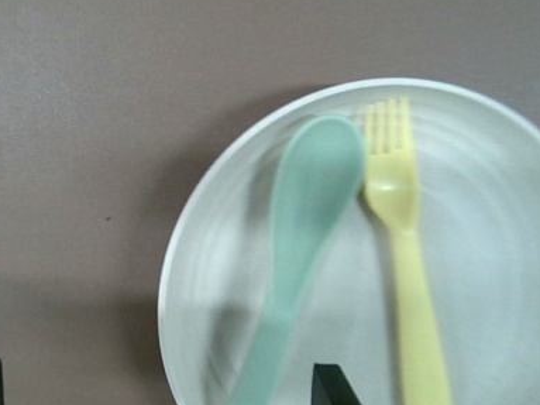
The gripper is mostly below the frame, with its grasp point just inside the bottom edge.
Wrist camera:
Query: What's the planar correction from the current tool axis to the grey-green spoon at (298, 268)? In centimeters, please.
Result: 5.7 cm right, then 2.1 cm up
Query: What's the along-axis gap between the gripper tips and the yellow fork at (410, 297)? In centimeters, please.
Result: 9.1 cm
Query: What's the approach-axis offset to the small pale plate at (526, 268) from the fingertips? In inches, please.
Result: 3.9 in
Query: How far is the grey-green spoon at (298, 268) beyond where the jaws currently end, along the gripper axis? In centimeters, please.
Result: 7.9 cm
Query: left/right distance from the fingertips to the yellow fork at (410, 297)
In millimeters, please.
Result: 112 mm right
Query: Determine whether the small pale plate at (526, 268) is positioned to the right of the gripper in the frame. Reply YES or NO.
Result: YES
